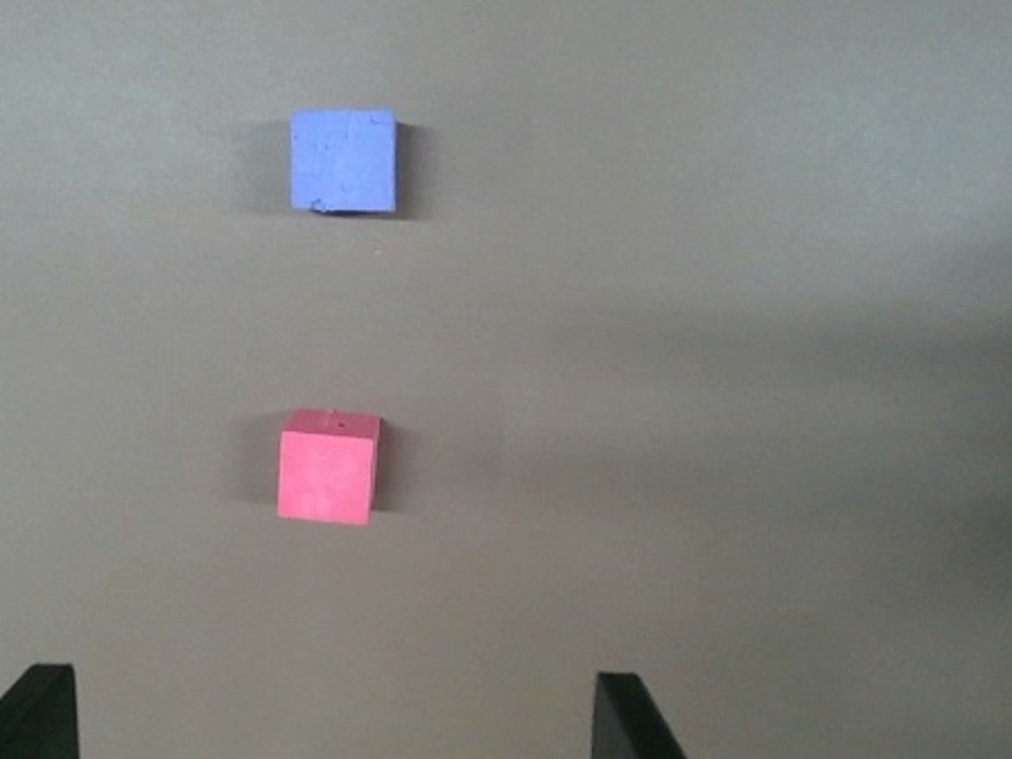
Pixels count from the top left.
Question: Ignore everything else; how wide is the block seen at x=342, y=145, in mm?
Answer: It's about 61 millimetres across.

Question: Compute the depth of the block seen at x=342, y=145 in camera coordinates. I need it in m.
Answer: Roughly 0.524 metres from the viewpoint.

